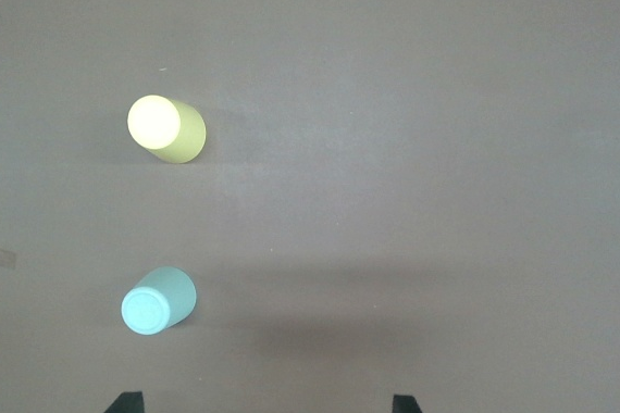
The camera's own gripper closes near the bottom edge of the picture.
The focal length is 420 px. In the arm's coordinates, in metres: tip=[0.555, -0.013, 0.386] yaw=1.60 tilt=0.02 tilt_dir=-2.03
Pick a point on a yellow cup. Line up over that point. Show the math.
Yellow cup: at (165, 125)
Going straight down, the gripper lands at: (295, 266)
Error right in the picture ≈ -0.133 m
Error up in the picture ≈ 0.165 m
Picture right, in the arm's axes = (cos(yaw), sin(yaw)) = (cos(1.60), sin(1.60)) = (-0.029, 1.000)
Picture up, in the arm's axes = (-sin(yaw), cos(yaw)) = (-1.000, -0.029)
Move = error right · picture right + error up · picture up = -0.133 · (-0.029, 1.000) + 0.165 · (-1.000, -0.029) = (-0.161, -0.138) m
New position = tip + move = (0.555, -0.013) + (-0.161, -0.138) = (0.394, -0.151) m
Distance to move = √((-0.161)² + (-0.138)²) = 0.212 m
Lined up already (within 0.02 m)? 0.212 ≥ 0.02, so no
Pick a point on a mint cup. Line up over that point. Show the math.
Mint cup: at (161, 299)
Going straight down, the gripper lands at: (295, 266)
Error right in the picture ≈ -0.150 m
Error up in the picture ≈ -0.025 m
Picture right, in the arm's axes = (cos(yaw), sin(yaw)) = (cos(1.60), sin(1.60)) = (-0.029, 1.000)
Picture up, in the arm's axes = (-sin(yaw), cos(yaw)) = (-1.000, -0.029)
Move = error right · picture right + error up · picture up = -0.150 · (-0.029, 1.000) + (-0.025) · (-1.000, -0.029) = (0.029, -0.149) m
New position = tip + move = (0.555, -0.013) + (0.029, -0.149) = (0.584, -0.162) m
Distance to move = √(0.029² + (-0.149)²) = 0.152 m
Lined up already (within 0.02 m)? 0.152 ≥ 0.02, so no
